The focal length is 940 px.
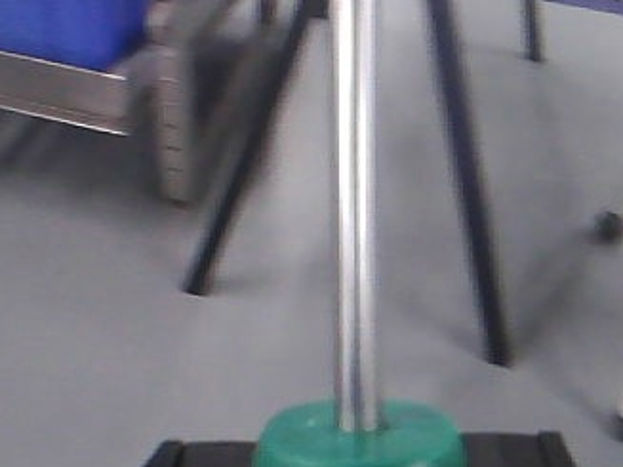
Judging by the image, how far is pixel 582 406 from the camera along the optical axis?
148.4cm

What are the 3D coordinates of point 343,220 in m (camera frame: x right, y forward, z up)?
(0.004, 0.112, 0.002)

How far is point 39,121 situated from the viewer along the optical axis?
1.929m

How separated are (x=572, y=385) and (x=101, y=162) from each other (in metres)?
0.975

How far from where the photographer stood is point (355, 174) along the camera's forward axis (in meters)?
0.113

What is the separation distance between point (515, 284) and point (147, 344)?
0.654 m

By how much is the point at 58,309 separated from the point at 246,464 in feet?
4.992

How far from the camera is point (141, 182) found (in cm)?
182.0

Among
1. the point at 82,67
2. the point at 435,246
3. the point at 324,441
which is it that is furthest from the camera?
the point at 435,246

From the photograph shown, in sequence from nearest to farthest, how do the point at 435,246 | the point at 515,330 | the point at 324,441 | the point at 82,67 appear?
1. the point at 324,441
2. the point at 82,67
3. the point at 515,330
4. the point at 435,246

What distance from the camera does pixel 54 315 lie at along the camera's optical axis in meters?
1.559

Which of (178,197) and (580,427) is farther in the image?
(178,197)

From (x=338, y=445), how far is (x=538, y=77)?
7.141ft

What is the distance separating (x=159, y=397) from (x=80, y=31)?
0.559m

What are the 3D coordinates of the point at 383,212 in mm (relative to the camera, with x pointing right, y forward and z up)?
(138, 1793, 40)

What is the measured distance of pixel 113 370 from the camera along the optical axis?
1.481 m

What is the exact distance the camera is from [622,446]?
1431 millimetres

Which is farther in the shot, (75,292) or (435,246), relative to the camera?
(435,246)

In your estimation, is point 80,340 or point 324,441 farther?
point 80,340

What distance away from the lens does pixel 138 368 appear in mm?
1488

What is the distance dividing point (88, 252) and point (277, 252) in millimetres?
328

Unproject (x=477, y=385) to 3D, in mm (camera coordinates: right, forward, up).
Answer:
(267, 1501, -246)

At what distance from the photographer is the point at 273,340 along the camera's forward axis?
1.549m
